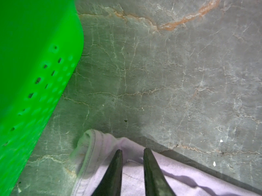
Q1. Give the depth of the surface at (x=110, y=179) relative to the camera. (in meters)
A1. about 0.064m

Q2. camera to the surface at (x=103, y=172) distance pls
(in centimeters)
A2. about 9.7cm

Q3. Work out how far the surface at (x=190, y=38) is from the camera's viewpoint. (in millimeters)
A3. about 108mm

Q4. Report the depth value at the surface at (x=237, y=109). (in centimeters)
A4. about 11.7cm

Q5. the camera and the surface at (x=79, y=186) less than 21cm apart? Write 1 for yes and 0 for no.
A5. 1

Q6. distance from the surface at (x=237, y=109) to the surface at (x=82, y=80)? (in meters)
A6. about 0.164m

